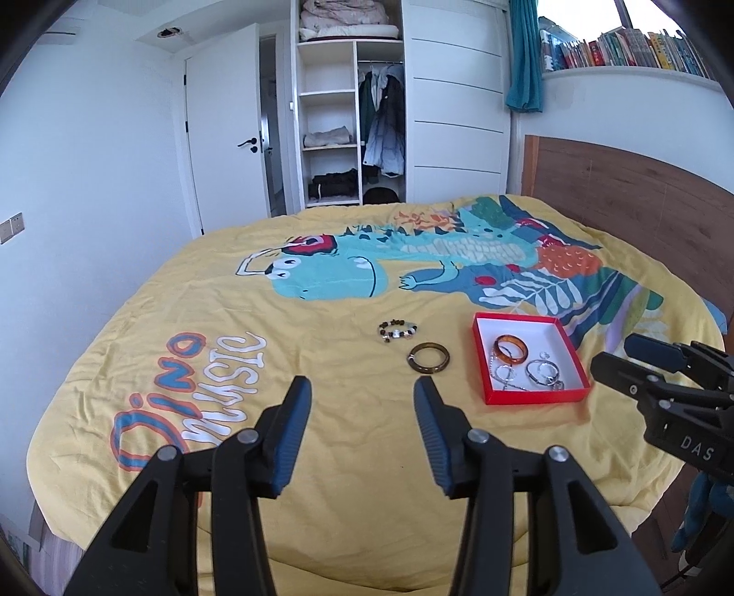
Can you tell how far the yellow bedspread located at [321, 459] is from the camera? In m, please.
It's about 0.340 meters away.

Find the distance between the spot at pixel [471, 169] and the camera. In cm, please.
The spot at pixel [471, 169] sits about 160.9 centimeters away.

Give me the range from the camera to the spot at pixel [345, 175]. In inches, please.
68.3 inches.

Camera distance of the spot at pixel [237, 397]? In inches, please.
It's about 16.7 inches away.

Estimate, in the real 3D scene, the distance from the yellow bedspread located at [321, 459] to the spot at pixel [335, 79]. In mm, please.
2331 millimeters or so.

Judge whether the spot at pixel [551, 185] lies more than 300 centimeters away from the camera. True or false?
False

